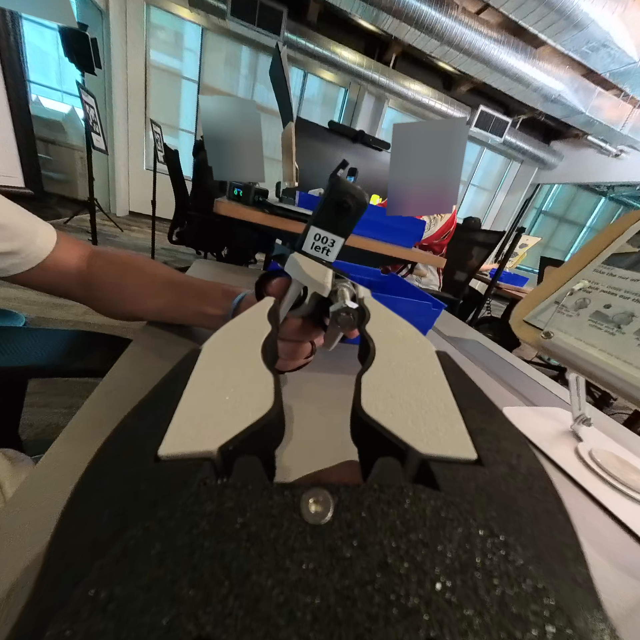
> For the tripod at (91, 175) and the stand at (588, 311), which is farther from the camera?
tripod
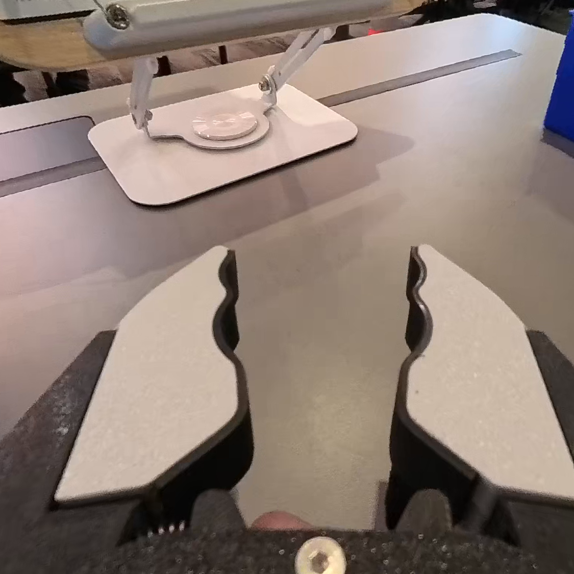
> For the point at (85, 17) and the grey table at (447, 192), which is farther from the camera?
grey table at (447, 192)
